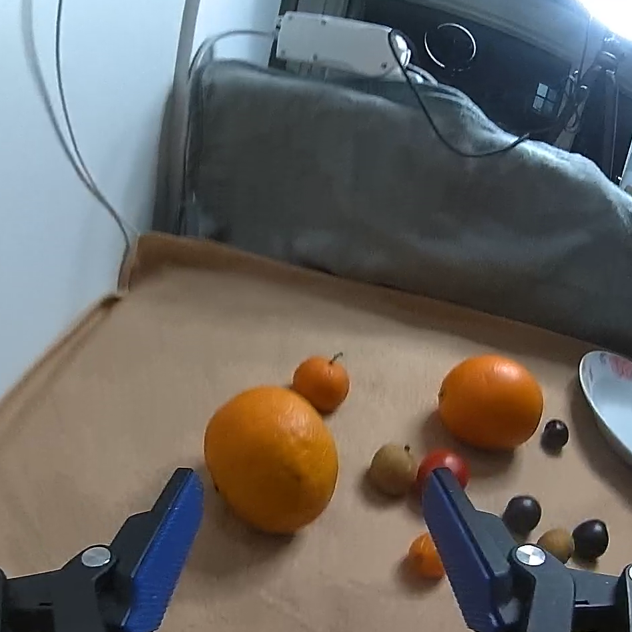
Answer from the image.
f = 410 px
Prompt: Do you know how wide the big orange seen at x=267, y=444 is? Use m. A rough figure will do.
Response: Close to 0.06 m.

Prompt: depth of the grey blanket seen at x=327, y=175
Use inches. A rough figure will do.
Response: It's roughly 13 in from the lens.

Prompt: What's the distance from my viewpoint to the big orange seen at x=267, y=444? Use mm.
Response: 174 mm, roughly.

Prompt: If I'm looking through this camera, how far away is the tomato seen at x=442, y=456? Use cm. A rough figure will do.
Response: Depth: 23 cm.

